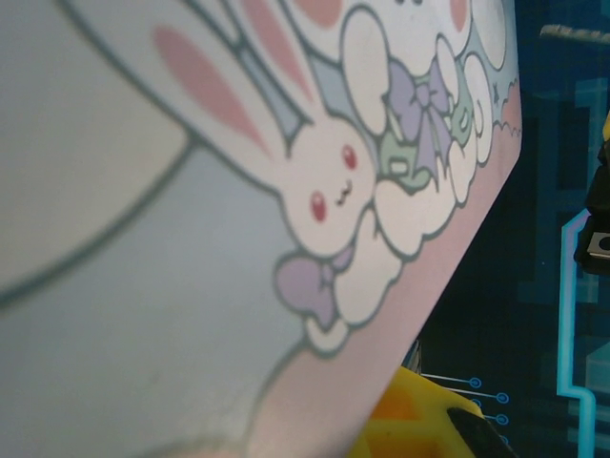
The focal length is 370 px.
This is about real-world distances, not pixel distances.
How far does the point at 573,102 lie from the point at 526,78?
6.8cm

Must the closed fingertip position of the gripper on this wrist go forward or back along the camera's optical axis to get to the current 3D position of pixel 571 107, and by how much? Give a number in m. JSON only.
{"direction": "forward", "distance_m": 0.400}

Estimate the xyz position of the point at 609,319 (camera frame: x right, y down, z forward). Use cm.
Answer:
(41.5, 12.3, 50.0)

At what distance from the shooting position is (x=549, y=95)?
19.79 inches

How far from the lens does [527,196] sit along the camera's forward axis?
530 mm

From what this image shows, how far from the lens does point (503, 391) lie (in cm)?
58.0

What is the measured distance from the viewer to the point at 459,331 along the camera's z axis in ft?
1.96

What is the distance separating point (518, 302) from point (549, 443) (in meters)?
0.22

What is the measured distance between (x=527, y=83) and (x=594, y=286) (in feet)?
0.97

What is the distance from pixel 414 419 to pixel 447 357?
2.040ft

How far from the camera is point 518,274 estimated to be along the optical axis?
1.796ft

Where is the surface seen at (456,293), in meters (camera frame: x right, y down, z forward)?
(0.242, 0.104, 0.592)

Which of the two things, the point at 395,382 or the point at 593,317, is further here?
the point at 593,317

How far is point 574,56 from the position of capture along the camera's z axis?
0.48 m

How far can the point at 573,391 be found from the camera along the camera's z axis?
0.54 m

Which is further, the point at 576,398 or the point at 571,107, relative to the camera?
the point at 576,398

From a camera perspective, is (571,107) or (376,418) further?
(571,107)

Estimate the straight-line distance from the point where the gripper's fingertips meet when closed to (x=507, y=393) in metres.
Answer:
0.62

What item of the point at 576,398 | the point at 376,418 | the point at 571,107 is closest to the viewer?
the point at 376,418

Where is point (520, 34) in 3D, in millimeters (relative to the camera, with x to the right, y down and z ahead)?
(299, -268, 508)

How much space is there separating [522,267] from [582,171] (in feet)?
0.50

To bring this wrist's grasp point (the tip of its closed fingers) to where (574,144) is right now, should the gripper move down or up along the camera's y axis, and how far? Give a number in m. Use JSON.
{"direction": "up", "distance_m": 0.148}

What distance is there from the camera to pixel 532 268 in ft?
1.77

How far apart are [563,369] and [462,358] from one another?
0.14 meters

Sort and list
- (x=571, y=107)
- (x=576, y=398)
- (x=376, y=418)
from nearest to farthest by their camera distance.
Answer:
(x=376, y=418) → (x=571, y=107) → (x=576, y=398)

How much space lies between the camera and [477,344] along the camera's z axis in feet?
1.93

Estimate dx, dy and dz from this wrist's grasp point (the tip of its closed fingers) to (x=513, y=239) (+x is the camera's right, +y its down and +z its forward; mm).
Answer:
(307, -19, 452)
